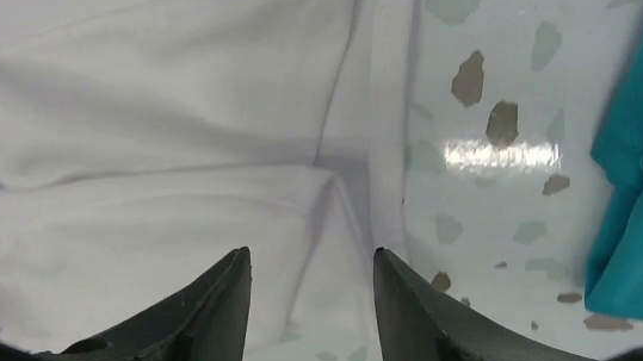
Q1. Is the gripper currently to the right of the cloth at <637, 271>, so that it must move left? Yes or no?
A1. No.

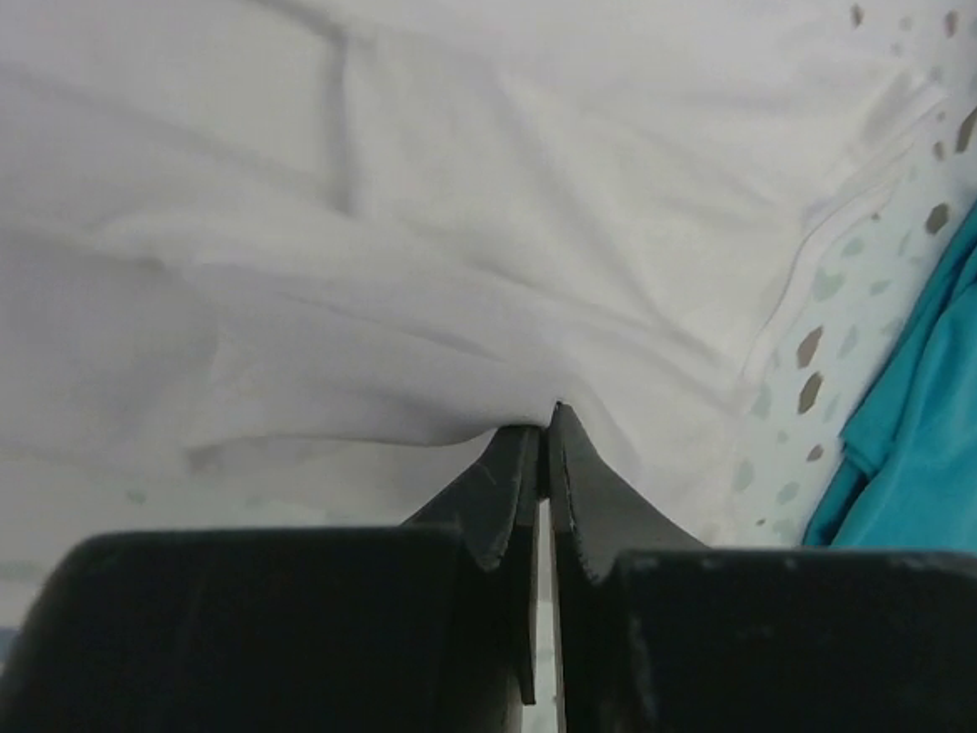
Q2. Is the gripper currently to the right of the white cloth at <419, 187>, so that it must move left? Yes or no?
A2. Yes.

